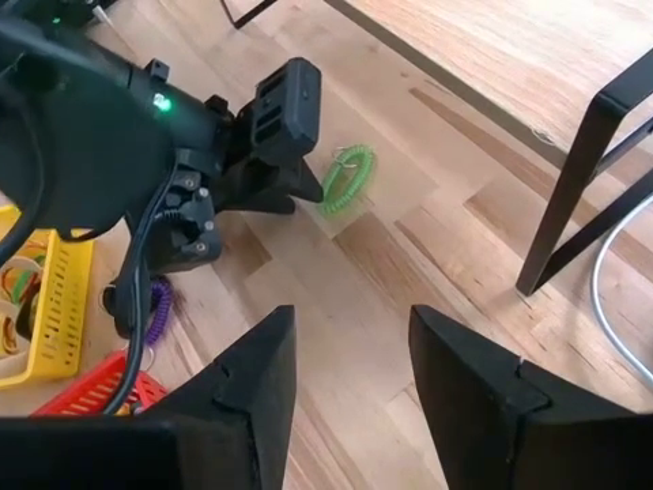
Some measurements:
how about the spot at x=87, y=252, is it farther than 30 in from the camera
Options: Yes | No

No

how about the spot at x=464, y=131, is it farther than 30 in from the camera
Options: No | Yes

No

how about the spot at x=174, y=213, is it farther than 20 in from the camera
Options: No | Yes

No

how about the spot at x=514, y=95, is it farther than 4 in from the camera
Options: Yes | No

Yes

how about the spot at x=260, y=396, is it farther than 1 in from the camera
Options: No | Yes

Yes

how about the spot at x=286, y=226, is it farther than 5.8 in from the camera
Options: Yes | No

Yes

